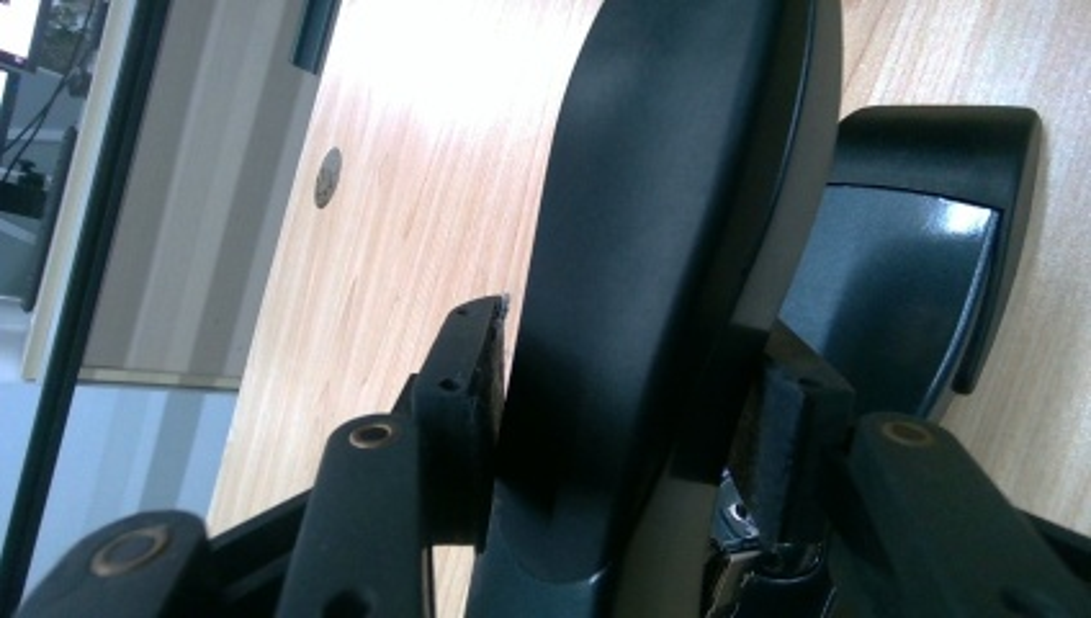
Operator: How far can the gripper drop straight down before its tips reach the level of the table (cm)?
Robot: 7.0 centimeters.
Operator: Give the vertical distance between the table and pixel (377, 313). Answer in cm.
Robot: 0.0 centimeters.
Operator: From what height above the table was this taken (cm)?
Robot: 15.5 centimeters.
